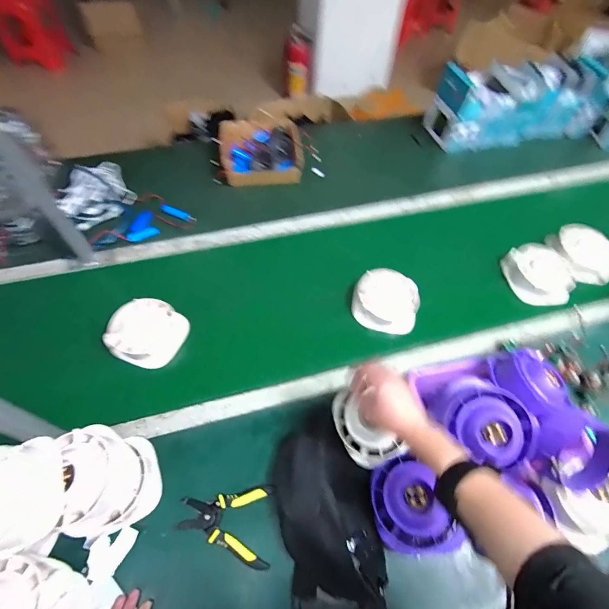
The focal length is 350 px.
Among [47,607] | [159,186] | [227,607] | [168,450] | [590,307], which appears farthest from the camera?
[159,186]

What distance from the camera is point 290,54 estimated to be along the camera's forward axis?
82.09 inches

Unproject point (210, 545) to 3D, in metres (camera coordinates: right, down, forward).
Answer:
(-0.149, 0.380, 0.555)

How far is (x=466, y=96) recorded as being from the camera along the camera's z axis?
37.43 inches

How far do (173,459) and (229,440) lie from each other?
10.3 cm

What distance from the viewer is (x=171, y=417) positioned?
667mm

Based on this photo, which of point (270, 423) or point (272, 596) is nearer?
point (272, 596)

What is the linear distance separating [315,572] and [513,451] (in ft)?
1.133

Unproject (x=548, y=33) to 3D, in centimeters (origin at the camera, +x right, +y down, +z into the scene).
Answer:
(144.3, -160.5, 207.8)

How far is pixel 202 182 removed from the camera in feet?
3.500

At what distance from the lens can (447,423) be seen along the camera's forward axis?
535mm

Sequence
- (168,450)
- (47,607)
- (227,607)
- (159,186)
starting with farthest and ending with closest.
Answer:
(159,186) > (168,450) > (227,607) > (47,607)

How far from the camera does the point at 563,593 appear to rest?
0.938 feet

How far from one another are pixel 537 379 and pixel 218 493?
57.0cm

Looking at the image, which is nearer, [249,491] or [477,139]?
[249,491]

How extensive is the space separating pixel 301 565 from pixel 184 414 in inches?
12.72

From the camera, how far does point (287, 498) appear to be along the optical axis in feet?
1.863

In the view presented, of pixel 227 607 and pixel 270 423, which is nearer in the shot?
pixel 227 607

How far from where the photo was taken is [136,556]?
54.7 centimetres

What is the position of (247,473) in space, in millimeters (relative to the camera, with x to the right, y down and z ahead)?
(-99, 292, 608)

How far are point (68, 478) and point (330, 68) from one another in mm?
2358

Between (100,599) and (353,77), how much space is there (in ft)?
8.240

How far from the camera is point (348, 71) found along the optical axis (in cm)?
211.4
